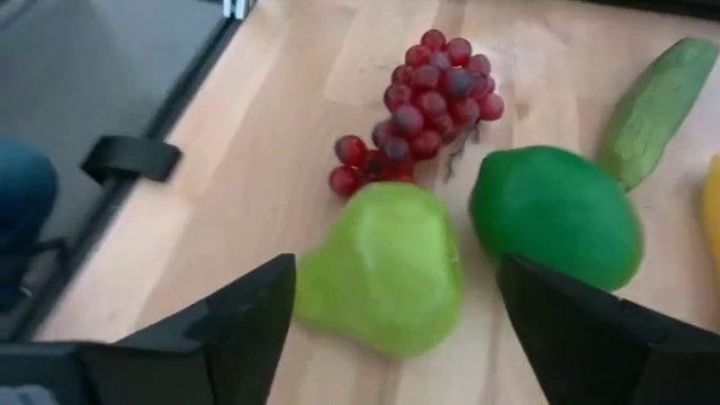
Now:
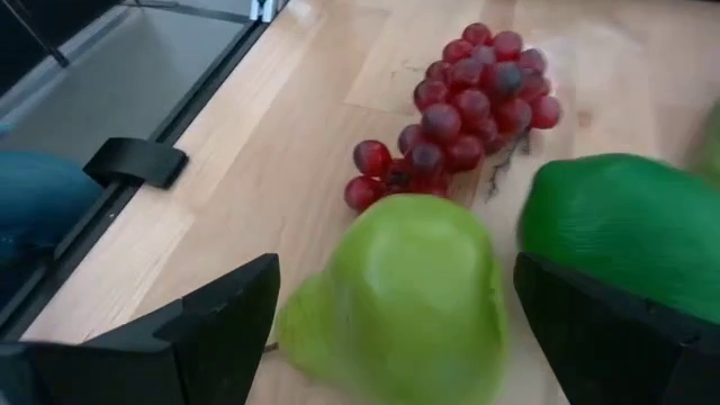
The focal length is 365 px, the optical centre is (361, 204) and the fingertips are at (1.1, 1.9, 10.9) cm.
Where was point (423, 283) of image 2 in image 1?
[403, 254]
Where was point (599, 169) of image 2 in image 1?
[528, 158]
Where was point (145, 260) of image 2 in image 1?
[153, 248]
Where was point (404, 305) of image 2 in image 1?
[389, 271]
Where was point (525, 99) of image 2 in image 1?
[474, 98]
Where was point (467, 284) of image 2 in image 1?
[434, 251]
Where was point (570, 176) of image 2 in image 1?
[507, 164]
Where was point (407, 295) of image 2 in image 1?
[392, 264]
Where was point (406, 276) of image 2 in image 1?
[390, 248]
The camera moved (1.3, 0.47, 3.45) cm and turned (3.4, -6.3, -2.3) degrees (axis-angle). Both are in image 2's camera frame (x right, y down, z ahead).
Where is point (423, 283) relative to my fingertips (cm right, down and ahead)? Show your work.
In image 1: (403, 254)
Lens distortion: small
With the camera's turn undone = (403, 254) rotated by (-3.4, 6.3, 2.3) degrees = (442, 280)
Disparity in x = 442 - 423 = 19 px
Pixels from centre = 442 - 361 = 81 px
Depth = (focal length × move right - pixels from centre × move ahead) / disparity = (365 × 1.3 - 81 × 3.45) / 19 = (474.5 - 279.45) / 19 = 195.05 / 19 = 10.3 cm
Right of the camera = (x - centre x) × depth / focal length = (423 - 361) × 10.3 / 365 = 1.7 cm
Down from the camera = (y - centre y) × depth / focal length = (283 - 204) × 10.3 / 365 = 2.2 cm
From the fingertips = (right, down, depth) - fingertips = (1.7, 2.2, 10.3) - (1.1, 1.9, 10.9) = (0.6, 0.3, -0.6) cm
Would closing now pinch that exact spot? yes
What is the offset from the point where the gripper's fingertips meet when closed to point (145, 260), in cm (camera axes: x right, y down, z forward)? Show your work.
In image 1: (153, 248)
Lens distortion: small
With the camera's turn undone = (153, 248) rotated by (-3.4, 6.3, 2.3) degrees = (200, 260)
Disparity in x = 200 - 145 = 55 px
Pixels from centre = 200 - 361 = -161 px
Depth = (focal length × move right - pixels from centre × move ahead) / disparity = (365 × 1.3 - (-161) × 3.45) / 55 = (474.5 - (-555.45)) / 55 = 1029.95 / 55 = 18.7 cm
Right of the camera = (x - centre x) × depth / focal length = (145 - 361) × 18.7 / 365 = -11.1 cm
Down from the camera = (y - centre y) × depth / focal length = (260 - 204) × 18.7 / 365 = 2.9 cm
From the fingertips = (right, down, depth) - fingertips = (-11.1, 2.9, 18.7) - (1.1, 1.9, 10.9) = (-12.2, 1.0, 7.8) cm
Would closing now pinch that exact spot? no
